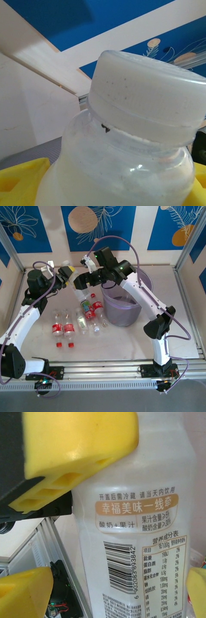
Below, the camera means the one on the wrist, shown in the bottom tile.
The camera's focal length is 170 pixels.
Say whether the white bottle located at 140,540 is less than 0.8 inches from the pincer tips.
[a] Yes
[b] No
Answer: [b]
